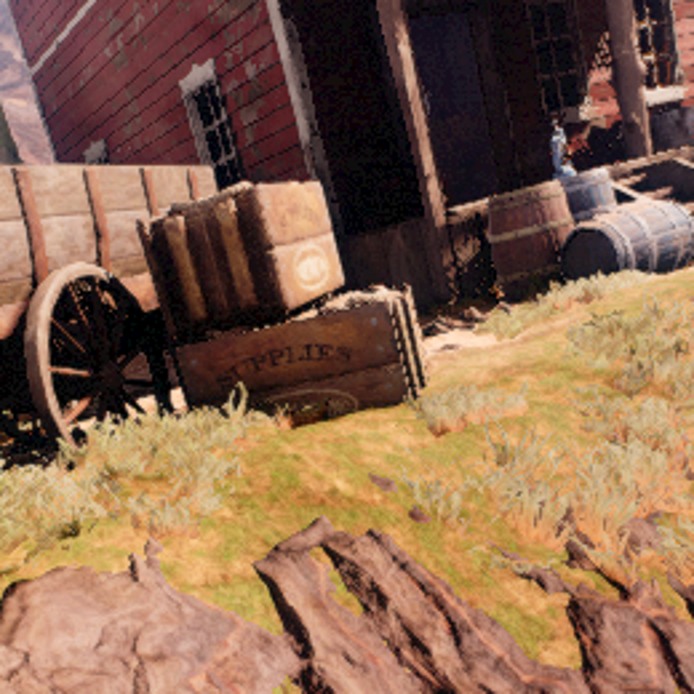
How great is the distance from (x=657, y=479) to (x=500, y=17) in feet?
30.1

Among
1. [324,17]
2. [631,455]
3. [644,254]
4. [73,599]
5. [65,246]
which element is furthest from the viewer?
[324,17]

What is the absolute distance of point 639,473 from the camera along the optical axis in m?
3.26

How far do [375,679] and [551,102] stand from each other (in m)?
18.7

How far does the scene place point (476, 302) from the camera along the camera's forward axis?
7859 millimetres

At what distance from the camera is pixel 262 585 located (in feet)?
7.69

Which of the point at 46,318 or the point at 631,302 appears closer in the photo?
the point at 46,318

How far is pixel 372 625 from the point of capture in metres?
2.31

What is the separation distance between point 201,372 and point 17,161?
38.3 ft

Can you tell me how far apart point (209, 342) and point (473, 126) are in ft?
53.0

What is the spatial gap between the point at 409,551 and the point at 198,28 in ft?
31.0

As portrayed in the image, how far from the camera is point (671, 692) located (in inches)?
92.5

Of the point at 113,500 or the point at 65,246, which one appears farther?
the point at 65,246

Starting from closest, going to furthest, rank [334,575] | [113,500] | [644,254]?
[334,575], [113,500], [644,254]

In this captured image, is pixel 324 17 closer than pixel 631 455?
No

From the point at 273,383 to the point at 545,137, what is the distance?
8503 mm

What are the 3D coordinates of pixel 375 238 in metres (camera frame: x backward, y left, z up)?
(-9.05, -0.27, 1.05)

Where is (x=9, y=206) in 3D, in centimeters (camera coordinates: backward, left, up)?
(-400, 156, 62)

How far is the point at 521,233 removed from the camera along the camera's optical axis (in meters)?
7.39

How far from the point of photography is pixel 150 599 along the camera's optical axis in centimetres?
223

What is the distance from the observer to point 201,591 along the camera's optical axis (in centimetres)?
229

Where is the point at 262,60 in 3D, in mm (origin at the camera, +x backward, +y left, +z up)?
(-9845, 942, 3060)

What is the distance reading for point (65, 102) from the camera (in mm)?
14792
